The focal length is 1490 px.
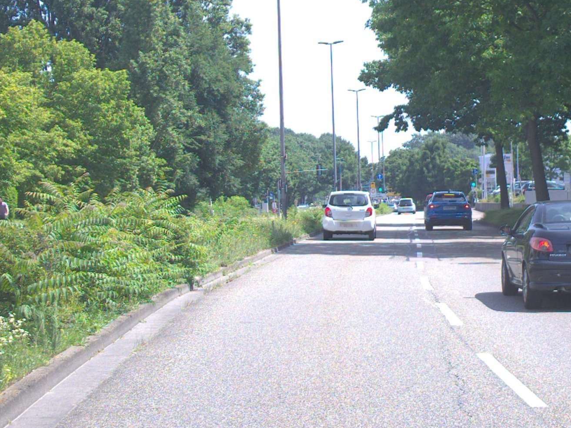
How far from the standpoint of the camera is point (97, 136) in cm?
7603

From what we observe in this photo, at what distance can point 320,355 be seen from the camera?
560 inches

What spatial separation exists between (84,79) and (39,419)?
7016 centimetres

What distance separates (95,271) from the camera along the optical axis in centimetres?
1437

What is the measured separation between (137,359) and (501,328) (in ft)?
15.7

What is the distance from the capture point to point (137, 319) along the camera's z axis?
16445 millimetres

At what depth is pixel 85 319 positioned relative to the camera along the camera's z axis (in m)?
14.2

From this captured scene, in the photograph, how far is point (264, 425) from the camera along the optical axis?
978 centimetres

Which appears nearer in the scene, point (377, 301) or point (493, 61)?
point (377, 301)

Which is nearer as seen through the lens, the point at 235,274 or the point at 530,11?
the point at 235,274

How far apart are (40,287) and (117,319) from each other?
2.46 metres

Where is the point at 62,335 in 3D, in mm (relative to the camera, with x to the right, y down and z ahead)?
(-1892, 1024, 12712)

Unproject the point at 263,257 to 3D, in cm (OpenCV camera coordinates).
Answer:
(-48, 94, 3197)

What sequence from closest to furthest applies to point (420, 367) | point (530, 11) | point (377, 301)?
point (420, 367) < point (377, 301) < point (530, 11)

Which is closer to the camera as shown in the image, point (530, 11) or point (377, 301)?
point (377, 301)

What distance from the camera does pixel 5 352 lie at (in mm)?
10237

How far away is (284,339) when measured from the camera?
1540 cm

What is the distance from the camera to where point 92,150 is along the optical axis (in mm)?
79151

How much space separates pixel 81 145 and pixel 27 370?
61.0m

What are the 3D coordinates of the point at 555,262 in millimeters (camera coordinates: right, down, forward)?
(3186, 569, 17528)

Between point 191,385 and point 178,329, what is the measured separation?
16.2 feet

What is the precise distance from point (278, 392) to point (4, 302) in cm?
304

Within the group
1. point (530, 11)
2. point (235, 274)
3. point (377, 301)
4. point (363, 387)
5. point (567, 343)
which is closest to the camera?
point (363, 387)
